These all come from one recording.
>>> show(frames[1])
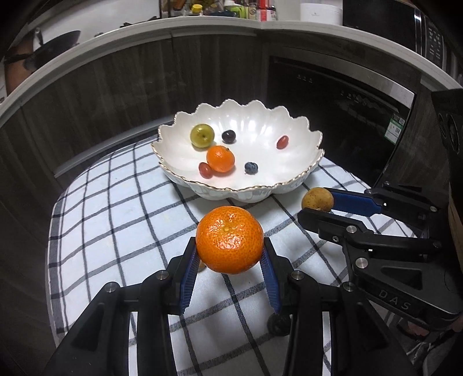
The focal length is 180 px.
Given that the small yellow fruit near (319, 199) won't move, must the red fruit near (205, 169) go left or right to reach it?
right

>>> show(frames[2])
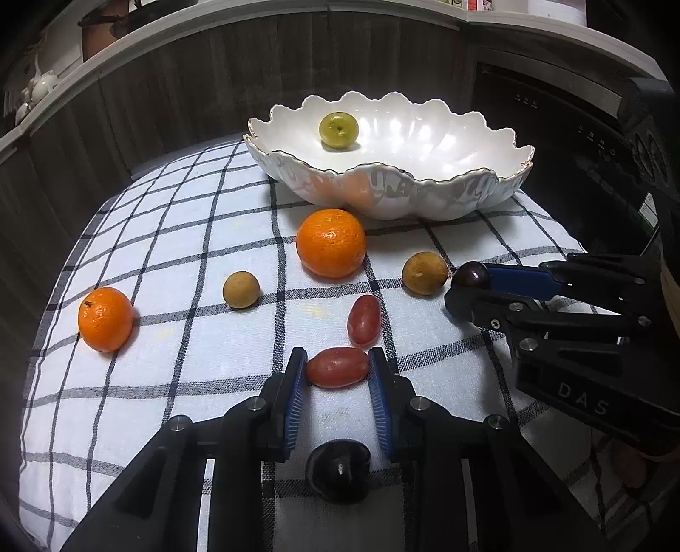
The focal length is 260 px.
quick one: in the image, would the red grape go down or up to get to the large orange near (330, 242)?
up

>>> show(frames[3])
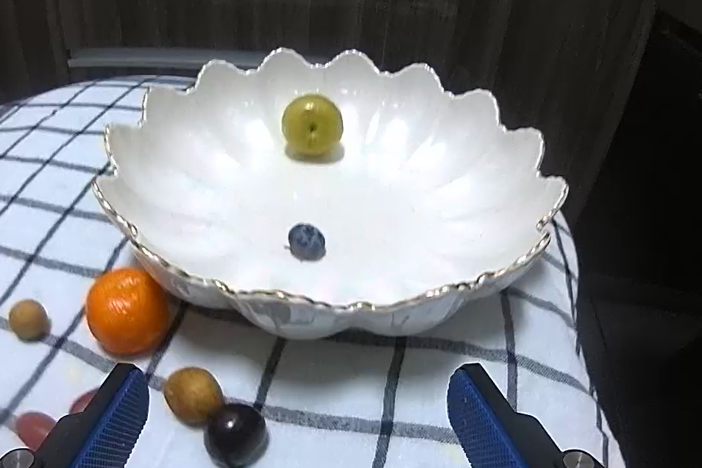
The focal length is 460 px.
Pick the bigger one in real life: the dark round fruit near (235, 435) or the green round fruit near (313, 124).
green round fruit

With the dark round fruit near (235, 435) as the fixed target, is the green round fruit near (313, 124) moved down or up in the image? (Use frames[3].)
down

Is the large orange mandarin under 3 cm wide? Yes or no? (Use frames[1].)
no

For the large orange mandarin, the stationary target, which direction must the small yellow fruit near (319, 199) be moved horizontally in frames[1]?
left

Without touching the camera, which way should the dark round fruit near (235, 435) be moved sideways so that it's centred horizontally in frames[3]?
right

